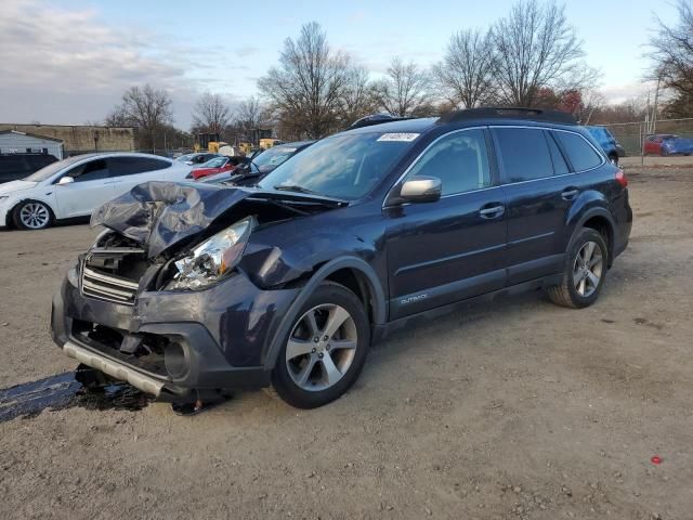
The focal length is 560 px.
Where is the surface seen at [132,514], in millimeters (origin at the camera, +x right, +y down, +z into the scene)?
(-948, 1126, 2469)

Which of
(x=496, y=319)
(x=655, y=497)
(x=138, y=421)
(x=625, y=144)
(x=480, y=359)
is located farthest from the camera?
(x=625, y=144)

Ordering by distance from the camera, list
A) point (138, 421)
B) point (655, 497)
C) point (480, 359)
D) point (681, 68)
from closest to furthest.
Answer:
1. point (655, 497)
2. point (138, 421)
3. point (480, 359)
4. point (681, 68)

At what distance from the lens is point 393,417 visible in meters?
3.28

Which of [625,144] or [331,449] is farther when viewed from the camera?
[625,144]

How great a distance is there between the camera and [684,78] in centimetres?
2406

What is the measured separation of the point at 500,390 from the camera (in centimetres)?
362

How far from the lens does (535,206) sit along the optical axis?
15.3ft

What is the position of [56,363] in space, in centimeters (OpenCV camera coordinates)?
(-216, 77, 414)

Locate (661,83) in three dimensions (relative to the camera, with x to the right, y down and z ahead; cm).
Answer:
(1467, -821, 2597)

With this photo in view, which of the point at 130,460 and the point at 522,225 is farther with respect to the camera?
the point at 522,225

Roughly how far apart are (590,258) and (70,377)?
459 centimetres

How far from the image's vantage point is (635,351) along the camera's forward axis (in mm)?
4254

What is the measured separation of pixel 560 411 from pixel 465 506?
1127 millimetres

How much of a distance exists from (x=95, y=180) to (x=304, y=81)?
40.0 metres

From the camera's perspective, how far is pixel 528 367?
3.96 meters

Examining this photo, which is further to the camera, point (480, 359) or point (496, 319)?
point (496, 319)

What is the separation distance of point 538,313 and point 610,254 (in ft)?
3.61

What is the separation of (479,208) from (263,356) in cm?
210

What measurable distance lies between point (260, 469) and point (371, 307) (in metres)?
1.27

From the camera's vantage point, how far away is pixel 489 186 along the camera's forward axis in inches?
172

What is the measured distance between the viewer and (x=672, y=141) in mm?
32438

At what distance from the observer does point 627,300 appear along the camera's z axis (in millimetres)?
5543
